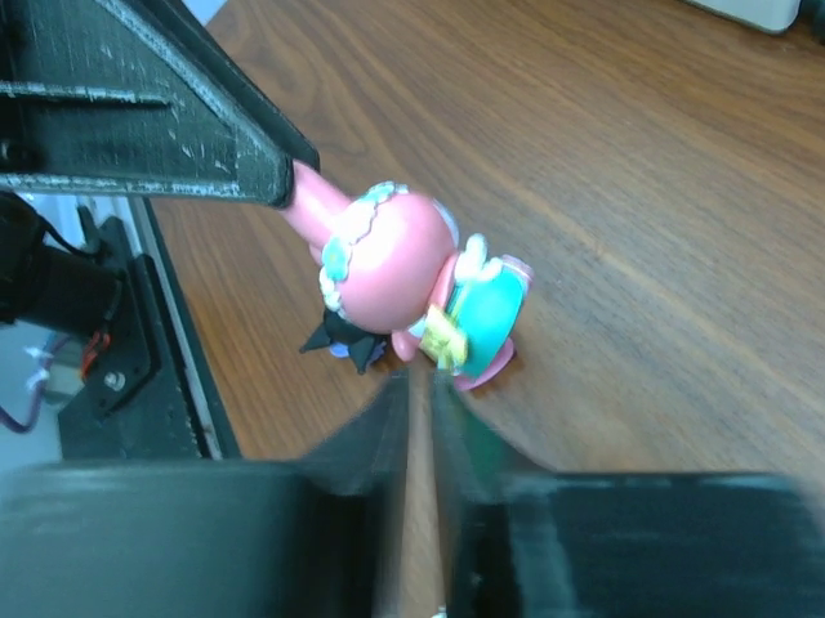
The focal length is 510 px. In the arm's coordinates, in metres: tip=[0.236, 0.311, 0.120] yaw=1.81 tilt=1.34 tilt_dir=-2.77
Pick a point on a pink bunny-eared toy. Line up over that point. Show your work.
Pink bunny-eared toy: at (396, 277)
Where the gripper would land: (528, 438)
Error right in the picture: about 0.012 m, ignoring height (the point only appears left of the landing spot because of the viewpoint)
Error up in the picture: about 0.015 m
Picture right, in the arm's axes = (cos(yaw), sin(yaw)) = (cos(1.81), sin(1.81)) = (-0.237, 0.972)
Picture up, in the arm's axes = (-sin(yaw), cos(yaw)) = (-0.972, -0.237)
Move = error right * picture right + error up * picture up = 0.012 * (-0.237, 0.972) + 0.015 * (-0.972, -0.237) = (-0.017, 0.008) m
Goal = tip + move = (0.236, 0.311) + (-0.017, 0.008) = (0.219, 0.319) m
Length of the move = sqrt((-0.017)^2 + 0.008^2) = 0.019 m
Lined up to begin with (within 0.02 m)? 0.019 < 0.02, so yes
